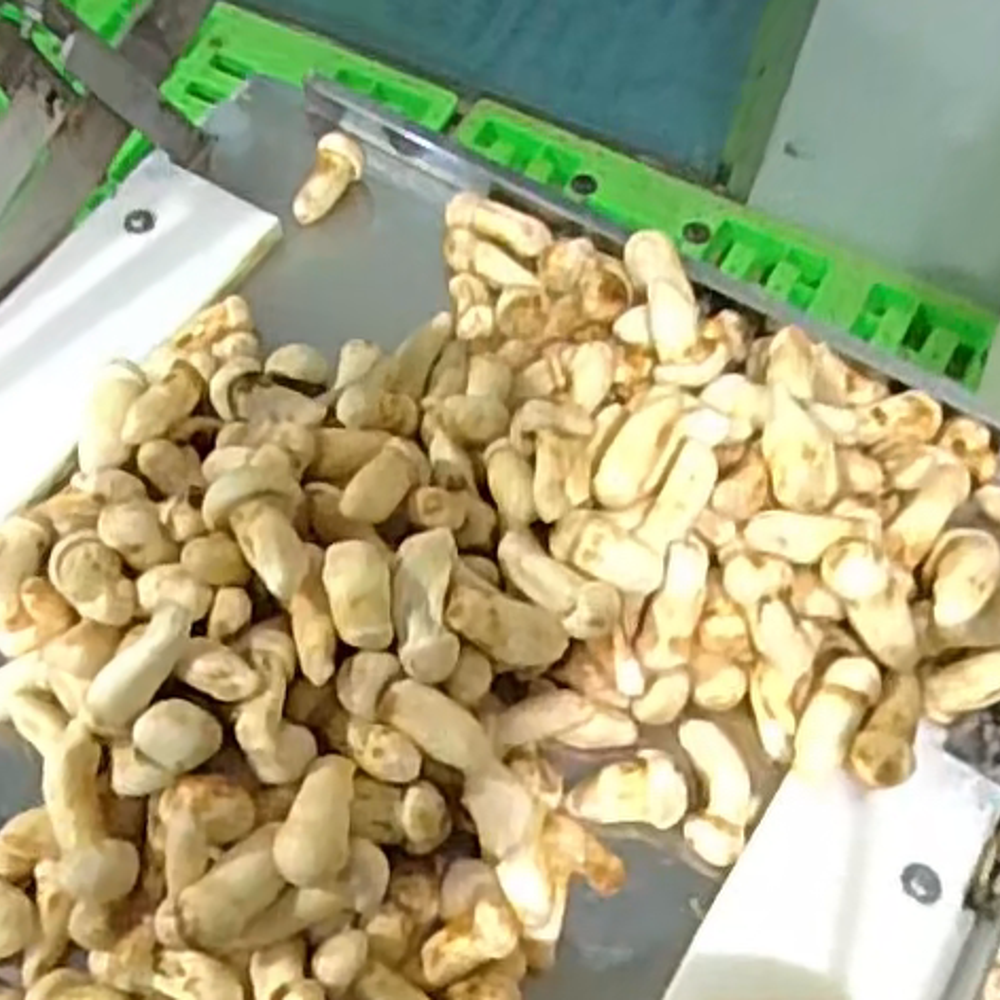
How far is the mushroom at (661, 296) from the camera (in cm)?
63.3
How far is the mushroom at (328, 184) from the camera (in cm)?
72.4
